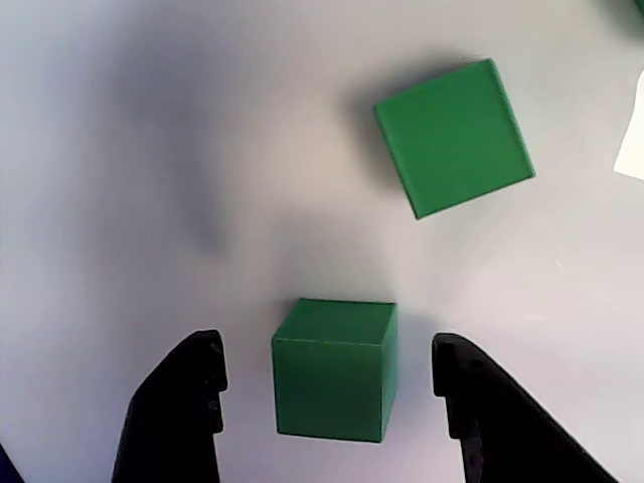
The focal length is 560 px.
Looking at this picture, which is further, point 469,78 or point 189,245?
point 189,245

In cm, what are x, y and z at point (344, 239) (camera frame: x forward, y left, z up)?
(12.3, 0.4, 0.0)

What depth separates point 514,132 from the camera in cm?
9.1

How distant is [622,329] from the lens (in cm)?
11.7

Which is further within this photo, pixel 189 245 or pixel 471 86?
pixel 189 245

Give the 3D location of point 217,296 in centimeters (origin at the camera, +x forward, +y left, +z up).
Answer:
(13.1, 3.5, -1.4)

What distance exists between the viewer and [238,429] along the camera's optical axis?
140 mm

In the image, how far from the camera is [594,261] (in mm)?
115

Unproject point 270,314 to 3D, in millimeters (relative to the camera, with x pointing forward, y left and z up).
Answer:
(129, 22, -18)

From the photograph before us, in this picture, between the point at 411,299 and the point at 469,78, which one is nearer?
the point at 469,78

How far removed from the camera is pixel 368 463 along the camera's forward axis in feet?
0.446

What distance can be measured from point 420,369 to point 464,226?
0.117ft

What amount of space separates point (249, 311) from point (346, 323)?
2.9 cm

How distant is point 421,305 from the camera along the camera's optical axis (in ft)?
0.407

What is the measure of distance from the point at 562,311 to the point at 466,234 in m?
0.029

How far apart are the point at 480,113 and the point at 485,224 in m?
0.033

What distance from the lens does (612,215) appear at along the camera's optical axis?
111 mm

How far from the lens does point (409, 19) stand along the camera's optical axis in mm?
108

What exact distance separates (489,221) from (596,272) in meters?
0.028

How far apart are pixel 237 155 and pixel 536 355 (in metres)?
0.083

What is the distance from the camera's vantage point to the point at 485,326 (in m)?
0.123
